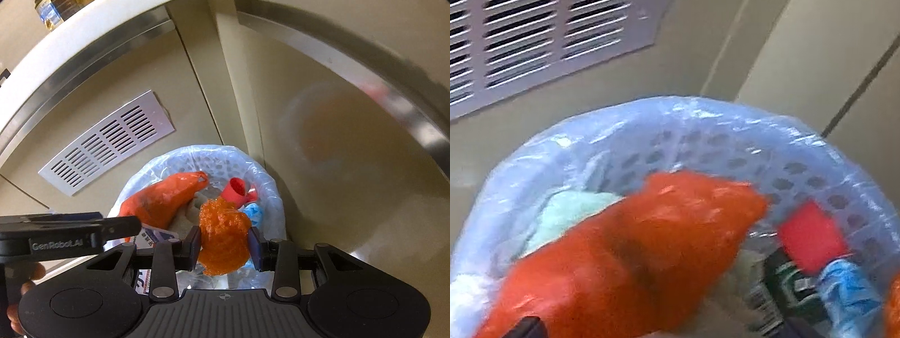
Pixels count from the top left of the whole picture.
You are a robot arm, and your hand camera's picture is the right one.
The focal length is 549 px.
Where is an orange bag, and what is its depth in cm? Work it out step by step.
Position in the image: (621, 273)
Opposite edges: (533, 251), (654, 333)
Apparent span = √((654 − 533)² + (333 − 251)²) = 146 px
Actual span ≈ 6.0 cm
Depth = focal length × actual span ÷ apparent span = 549 × 6.0 ÷ 146 = 22.6 cm
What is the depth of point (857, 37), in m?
0.292
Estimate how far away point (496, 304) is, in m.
0.211
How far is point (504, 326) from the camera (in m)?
0.204
